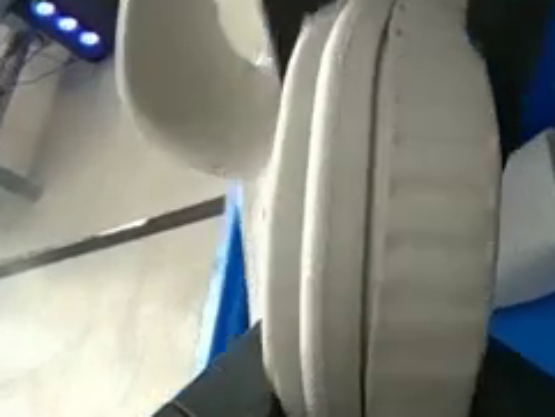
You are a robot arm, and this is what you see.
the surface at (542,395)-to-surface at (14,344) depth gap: 283.2 cm.
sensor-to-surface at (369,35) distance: 7.9 cm.
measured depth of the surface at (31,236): 322.7 cm.
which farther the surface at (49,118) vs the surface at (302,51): The surface at (49,118).
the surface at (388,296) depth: 7.6 cm.
